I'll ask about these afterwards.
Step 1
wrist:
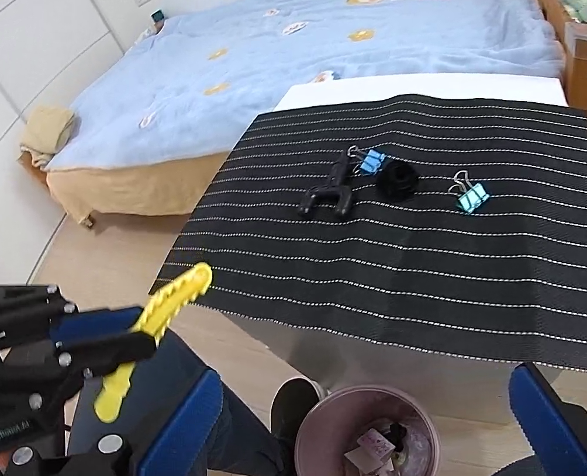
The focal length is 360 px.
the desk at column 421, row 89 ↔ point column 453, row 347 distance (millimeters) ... 329
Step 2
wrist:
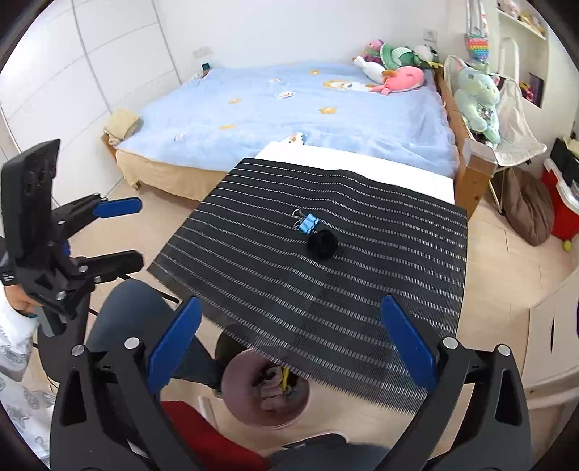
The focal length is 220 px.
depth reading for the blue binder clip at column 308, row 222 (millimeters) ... 289
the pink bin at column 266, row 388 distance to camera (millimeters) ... 532
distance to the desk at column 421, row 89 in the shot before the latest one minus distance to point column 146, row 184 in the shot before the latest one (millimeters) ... -584
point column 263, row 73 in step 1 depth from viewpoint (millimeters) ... 784
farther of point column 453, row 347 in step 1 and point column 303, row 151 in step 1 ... point column 303, row 151 in step 1
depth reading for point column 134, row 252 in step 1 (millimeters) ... 1302
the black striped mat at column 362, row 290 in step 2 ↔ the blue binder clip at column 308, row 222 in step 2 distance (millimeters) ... 111
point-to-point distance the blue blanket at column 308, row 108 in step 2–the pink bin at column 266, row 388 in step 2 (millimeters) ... 962
